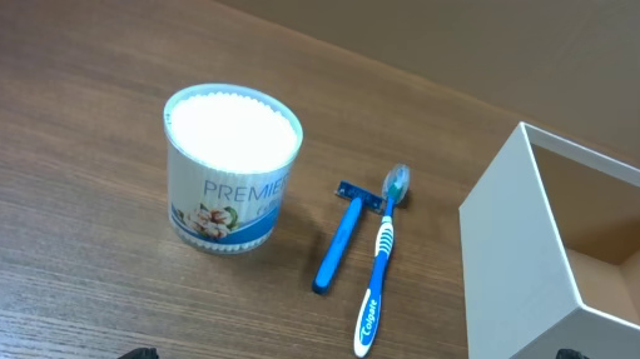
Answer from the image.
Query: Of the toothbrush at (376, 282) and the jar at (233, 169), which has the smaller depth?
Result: jar
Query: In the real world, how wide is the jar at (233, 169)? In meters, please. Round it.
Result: 0.07
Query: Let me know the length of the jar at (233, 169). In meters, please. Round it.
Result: 0.11
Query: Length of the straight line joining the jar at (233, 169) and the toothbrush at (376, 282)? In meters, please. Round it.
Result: 0.13
